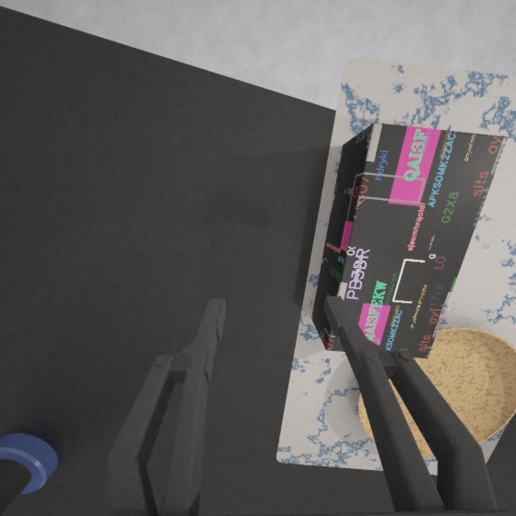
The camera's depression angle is 75 deg.
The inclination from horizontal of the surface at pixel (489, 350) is 21 deg.
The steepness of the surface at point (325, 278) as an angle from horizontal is 90 deg.
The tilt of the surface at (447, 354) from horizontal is 0 deg.
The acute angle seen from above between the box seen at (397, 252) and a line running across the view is 85 deg.
